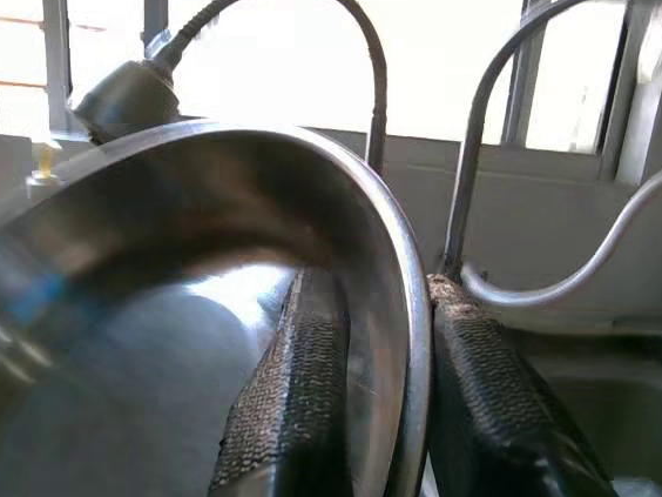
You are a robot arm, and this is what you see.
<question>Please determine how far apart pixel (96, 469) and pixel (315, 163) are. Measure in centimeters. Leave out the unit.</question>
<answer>10.4</answer>
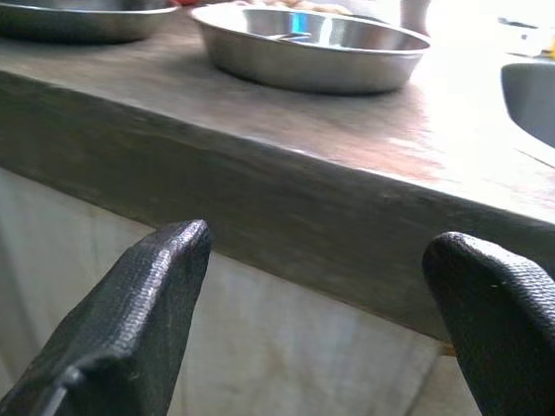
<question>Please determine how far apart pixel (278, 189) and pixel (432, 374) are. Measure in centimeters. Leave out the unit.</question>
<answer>14.6</answer>
